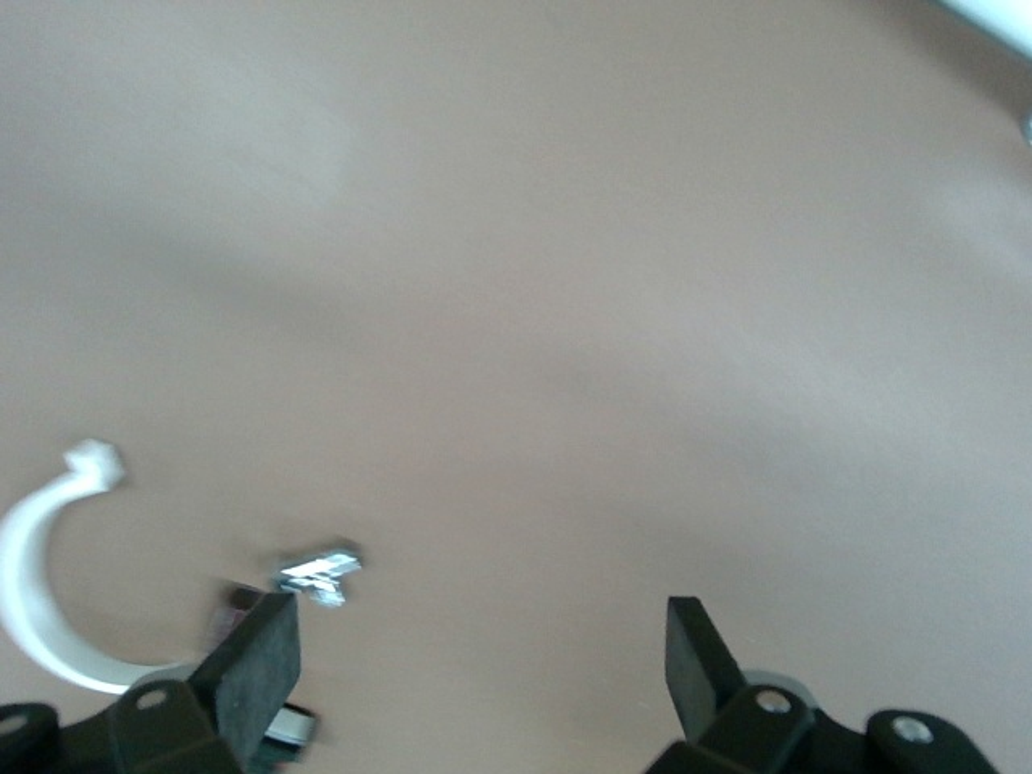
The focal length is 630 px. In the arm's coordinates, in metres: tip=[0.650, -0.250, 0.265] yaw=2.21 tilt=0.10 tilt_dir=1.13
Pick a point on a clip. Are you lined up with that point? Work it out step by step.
Clip: pixel (42, 605)
Spot straight below the gripper: (487, 416)
Gap right in the picture ≈ -0.318 m
Gap up in the picture ≈ -0.128 m
Picture right, in the arm's axes = (cos(yaw), sin(yaw)) = (cos(2.21), sin(2.21)) = (-0.597, 0.803)
Picture up, in the arm's axes = (-sin(yaw), cos(yaw)) = (-0.803, -0.597)
Move = gap right × picture right + gap up × picture up = -0.318 × (-0.597, 0.803) + (-0.128) × (-0.803, -0.597) = (0.293, -0.179) m
Goal = tip + move = (0.650, -0.250) + (0.293, -0.179) = (0.943, -0.429) m
Length of the move = √(0.293² + (-0.179)²) = 0.343 m
Lined up (within 0.02 m)? 0.343 ≥ 0.02, so no
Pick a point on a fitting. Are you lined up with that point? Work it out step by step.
Fitting: pixel (320, 571)
Spot straight below the gripper: (487, 416)
Gap right in the picture ≈ -0.118 m
Gap up in the picture ≈ -0.103 m
Picture right, in the arm's axes = (cos(yaw), sin(yaw)) = (cos(2.21), sin(2.21)) = (-0.597, 0.803)
Picture up, in the arm's axes = (-sin(yaw), cos(yaw)) = (-0.803, -0.597)
Move = gap right × picture right + gap up × picture up = -0.118 × (-0.597, 0.803) + (-0.103) × (-0.803, -0.597) = (0.153, -0.033) m
Goal = tip + move = (0.650, -0.250) + (0.153, -0.033) = (0.803, -0.283) m
Length of the move = √(0.153² + (-0.033)²) = 0.157 m
Lined up (within 0.02 m)? 0.157 ≥ 0.02, so no
